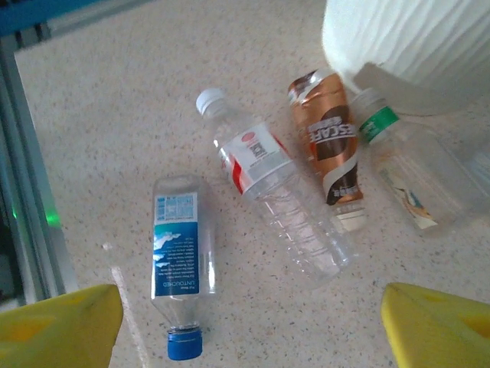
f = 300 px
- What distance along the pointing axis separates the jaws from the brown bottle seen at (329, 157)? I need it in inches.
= 8.1
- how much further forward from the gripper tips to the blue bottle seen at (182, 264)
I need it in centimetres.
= 13.3
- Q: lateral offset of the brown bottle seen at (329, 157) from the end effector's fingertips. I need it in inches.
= 3.1 to the right
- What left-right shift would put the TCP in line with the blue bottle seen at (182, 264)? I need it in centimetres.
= 5.7 to the left
